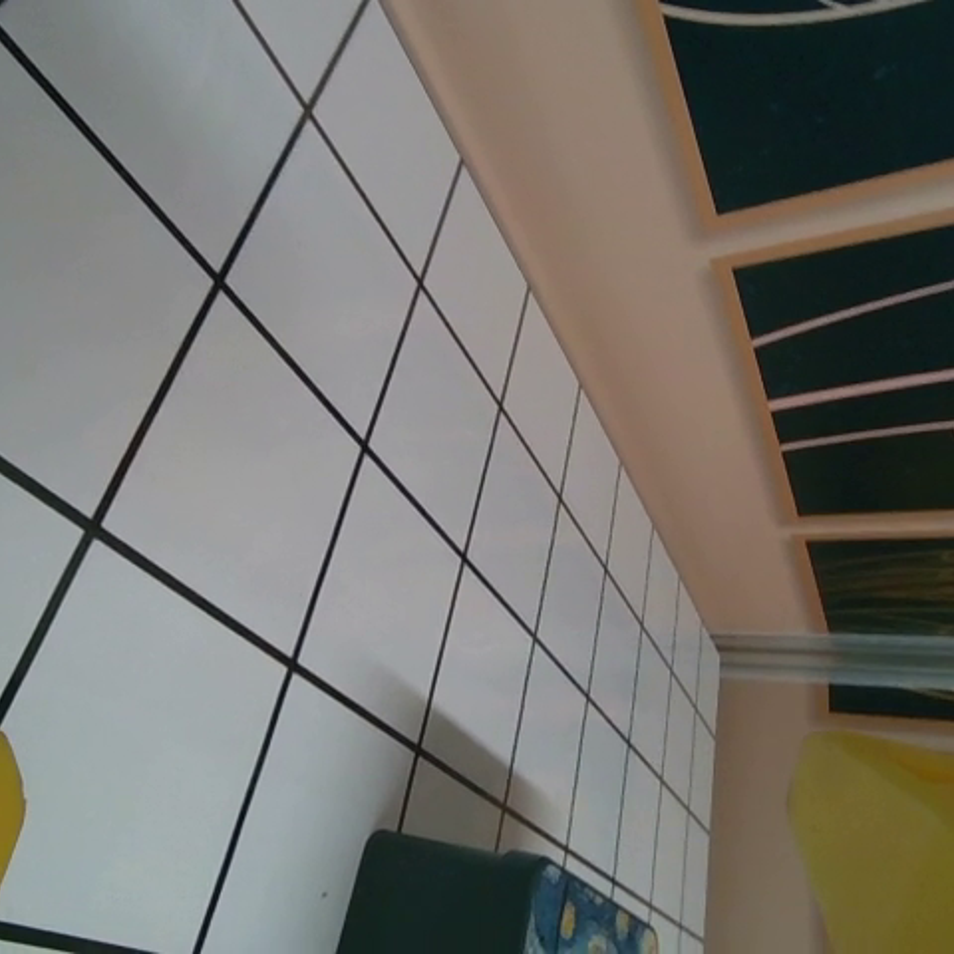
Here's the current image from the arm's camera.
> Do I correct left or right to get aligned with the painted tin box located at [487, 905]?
Right.
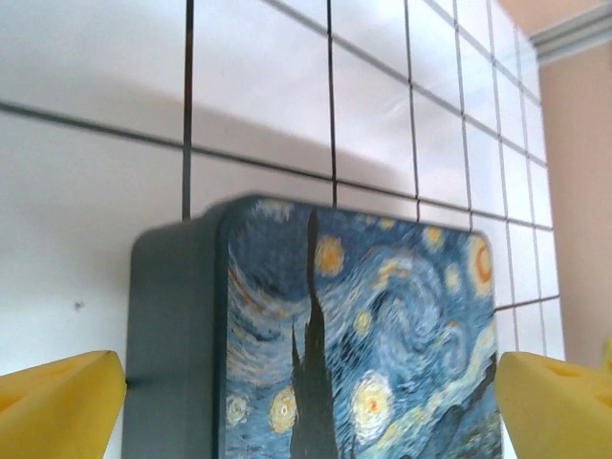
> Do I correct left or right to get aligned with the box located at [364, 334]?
Right.
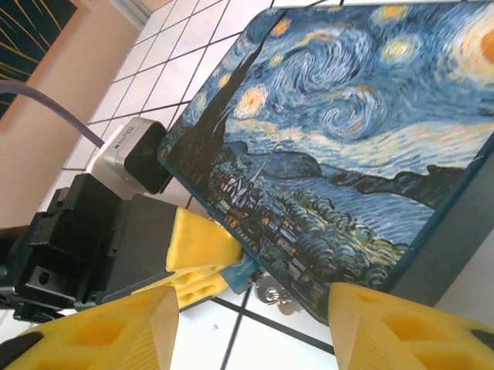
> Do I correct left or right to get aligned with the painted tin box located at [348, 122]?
Right.
